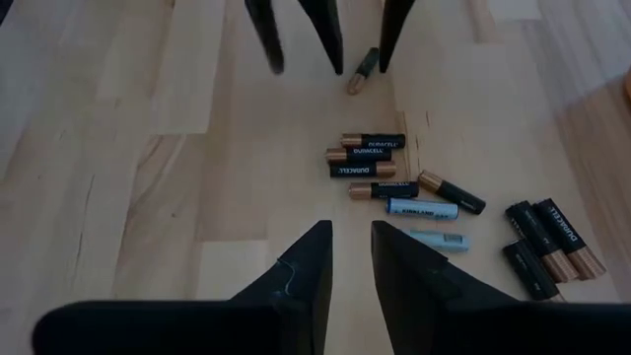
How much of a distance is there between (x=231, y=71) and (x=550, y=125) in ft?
0.790

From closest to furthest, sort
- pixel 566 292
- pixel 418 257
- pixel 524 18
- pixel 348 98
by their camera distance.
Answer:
1. pixel 418 257
2. pixel 566 292
3. pixel 348 98
4. pixel 524 18

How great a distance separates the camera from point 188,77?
0.826ft

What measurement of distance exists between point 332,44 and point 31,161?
0.225 m

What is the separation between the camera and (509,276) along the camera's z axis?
0.188 metres

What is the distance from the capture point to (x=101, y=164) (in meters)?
0.222

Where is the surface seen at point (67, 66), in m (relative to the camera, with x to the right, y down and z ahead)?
(-0.203, -0.092, 0.259)

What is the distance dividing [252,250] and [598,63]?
298mm

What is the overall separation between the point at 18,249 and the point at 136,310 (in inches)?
9.29

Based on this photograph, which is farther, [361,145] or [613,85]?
[613,85]

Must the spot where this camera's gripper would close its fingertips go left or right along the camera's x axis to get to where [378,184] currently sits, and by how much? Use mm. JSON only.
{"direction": "right", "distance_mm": 28}

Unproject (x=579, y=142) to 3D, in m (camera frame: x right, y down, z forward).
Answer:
(0.183, -0.026, 0.223)

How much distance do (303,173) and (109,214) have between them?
12.8 centimetres

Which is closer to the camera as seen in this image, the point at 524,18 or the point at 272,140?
the point at 272,140

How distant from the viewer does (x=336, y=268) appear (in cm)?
19.2

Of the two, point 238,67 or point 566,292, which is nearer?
point 566,292

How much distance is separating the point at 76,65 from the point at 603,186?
0.399 m

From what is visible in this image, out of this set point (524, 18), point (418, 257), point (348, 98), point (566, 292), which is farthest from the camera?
point (524, 18)

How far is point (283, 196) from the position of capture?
0.691 ft

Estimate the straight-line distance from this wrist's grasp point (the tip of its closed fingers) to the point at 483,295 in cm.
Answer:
5.4

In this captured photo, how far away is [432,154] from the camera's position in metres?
0.221

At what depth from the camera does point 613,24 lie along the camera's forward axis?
26.6 centimetres

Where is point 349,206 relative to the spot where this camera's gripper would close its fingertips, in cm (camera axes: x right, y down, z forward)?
(1.0, -0.1, 9.8)

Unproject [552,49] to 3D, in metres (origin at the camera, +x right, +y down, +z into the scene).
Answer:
(0.189, -0.105, 0.257)

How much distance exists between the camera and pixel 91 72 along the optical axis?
0.256 m

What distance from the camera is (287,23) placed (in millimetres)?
274

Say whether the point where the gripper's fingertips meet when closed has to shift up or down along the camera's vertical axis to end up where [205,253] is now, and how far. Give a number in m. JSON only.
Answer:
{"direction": "down", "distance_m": 0.027}
